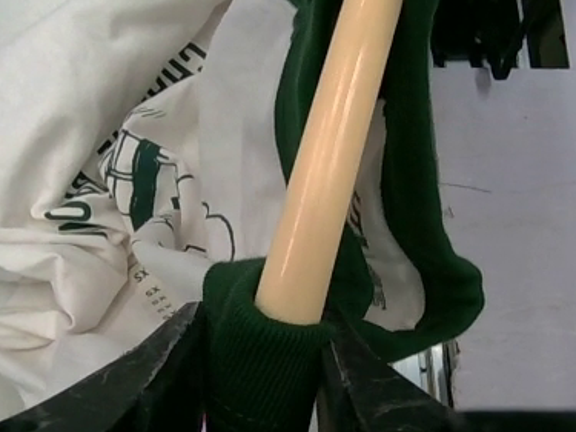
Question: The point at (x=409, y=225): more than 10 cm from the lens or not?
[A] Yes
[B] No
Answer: [A] Yes

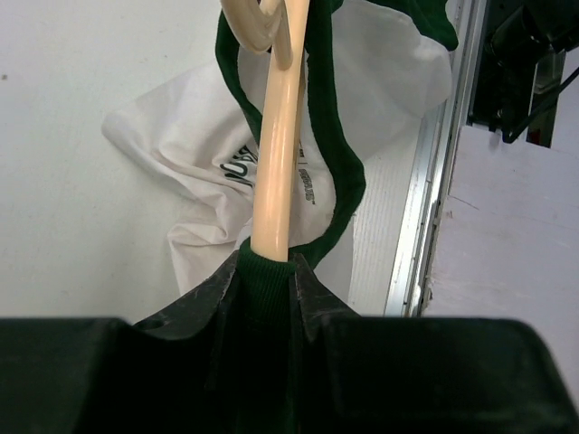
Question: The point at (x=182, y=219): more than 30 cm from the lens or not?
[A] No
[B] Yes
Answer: [B] Yes

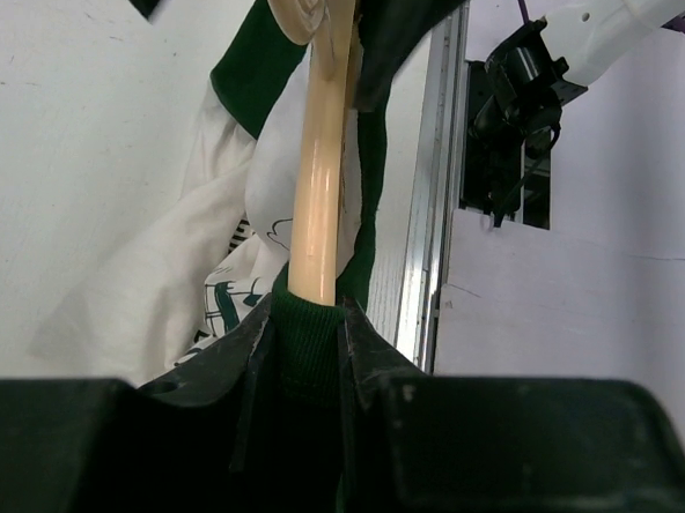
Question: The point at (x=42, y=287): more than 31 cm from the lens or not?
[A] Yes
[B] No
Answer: [A] Yes

